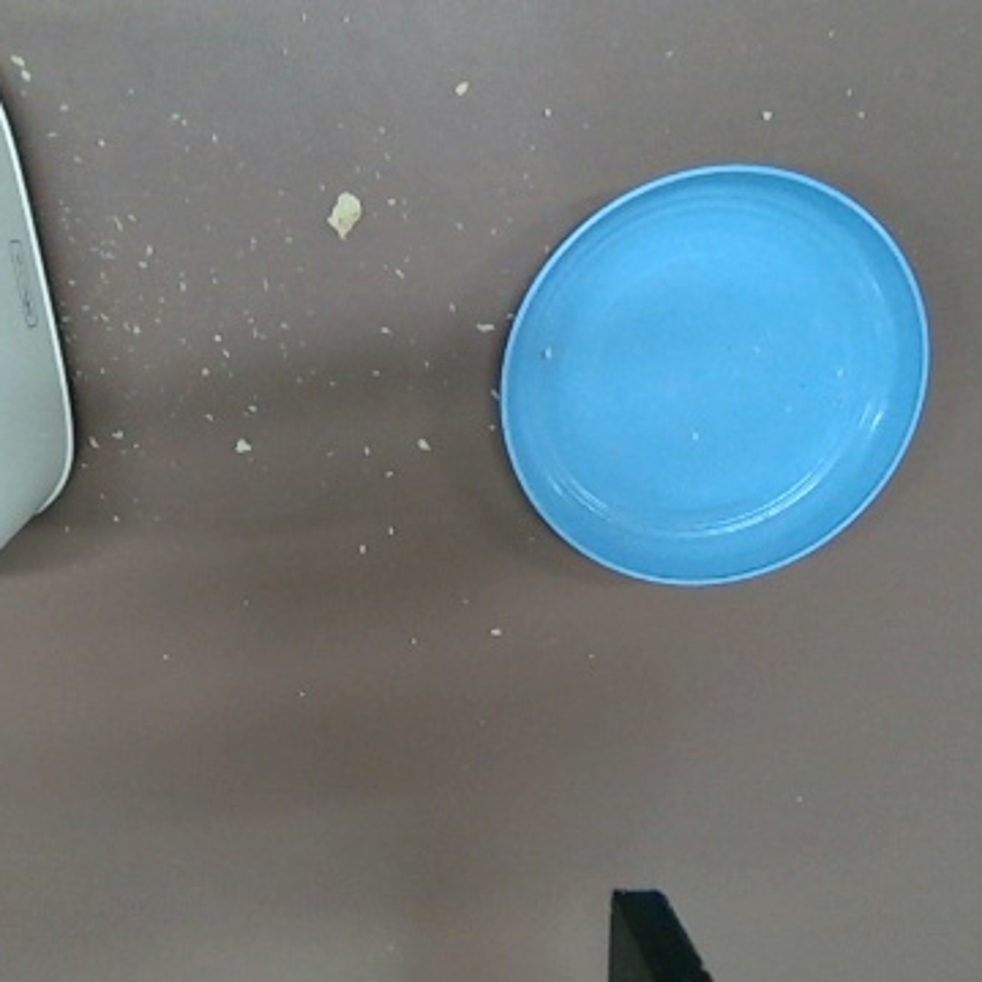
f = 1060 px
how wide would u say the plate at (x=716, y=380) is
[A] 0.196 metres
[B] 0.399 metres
A
